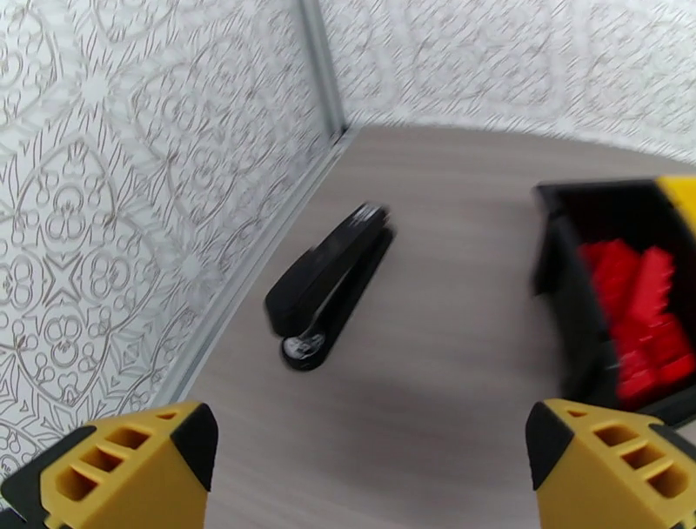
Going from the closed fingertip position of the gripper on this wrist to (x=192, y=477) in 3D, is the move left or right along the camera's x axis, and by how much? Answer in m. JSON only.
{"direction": "left", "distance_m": 0.047}

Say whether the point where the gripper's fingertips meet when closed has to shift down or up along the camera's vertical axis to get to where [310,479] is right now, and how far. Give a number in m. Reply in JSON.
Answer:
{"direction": "down", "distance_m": 0.088}

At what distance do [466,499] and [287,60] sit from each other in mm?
517

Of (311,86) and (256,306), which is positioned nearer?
(256,306)

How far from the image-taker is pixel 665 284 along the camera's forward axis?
169 mm

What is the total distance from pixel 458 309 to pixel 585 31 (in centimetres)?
39.2

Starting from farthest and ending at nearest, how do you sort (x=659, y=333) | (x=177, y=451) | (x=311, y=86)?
(x=311, y=86), (x=659, y=333), (x=177, y=451)

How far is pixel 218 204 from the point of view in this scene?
38.0cm

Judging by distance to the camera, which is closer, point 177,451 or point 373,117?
point 177,451

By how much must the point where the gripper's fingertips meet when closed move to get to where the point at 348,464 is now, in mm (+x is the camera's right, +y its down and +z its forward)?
(-9, 78, 107)

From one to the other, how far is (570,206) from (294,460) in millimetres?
253

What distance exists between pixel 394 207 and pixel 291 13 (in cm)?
32.0

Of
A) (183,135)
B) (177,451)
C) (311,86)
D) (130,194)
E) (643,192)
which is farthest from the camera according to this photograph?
(311,86)

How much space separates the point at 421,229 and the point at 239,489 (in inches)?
10.43

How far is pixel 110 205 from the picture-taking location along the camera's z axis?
25.0 cm

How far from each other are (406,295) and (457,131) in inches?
11.07

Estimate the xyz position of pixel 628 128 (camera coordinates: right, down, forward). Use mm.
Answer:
(376, -180, 376)

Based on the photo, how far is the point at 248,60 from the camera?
372 millimetres

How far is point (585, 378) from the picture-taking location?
16.3 centimetres

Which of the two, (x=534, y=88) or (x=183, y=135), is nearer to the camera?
(x=183, y=135)

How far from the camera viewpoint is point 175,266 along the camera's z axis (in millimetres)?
332

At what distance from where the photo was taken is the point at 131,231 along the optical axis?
0.910 ft

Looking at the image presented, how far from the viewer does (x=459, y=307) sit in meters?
0.27

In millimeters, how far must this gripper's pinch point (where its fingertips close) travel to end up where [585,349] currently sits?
144

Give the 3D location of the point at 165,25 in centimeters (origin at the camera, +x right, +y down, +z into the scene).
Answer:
(-18.3, -21.8, 25.0)

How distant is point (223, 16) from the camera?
0.31 metres

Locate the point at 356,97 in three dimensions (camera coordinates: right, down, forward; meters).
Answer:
(-0.006, -0.242, 0.520)
